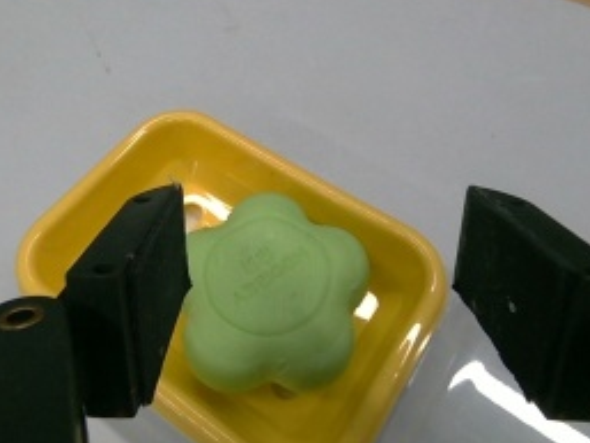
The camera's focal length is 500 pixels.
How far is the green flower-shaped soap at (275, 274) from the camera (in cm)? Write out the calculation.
Actual size ~ 6.0 cm
Opposite edges: (275, 193), (275, 384)
Size in the image = 384 - 193 = 191 px
Distance from the camera = focal length * actual size / size in the image = 500 * 6.0 / 191 = 15.7 cm
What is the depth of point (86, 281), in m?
0.069
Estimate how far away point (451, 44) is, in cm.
26.8
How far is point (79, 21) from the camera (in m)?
0.282
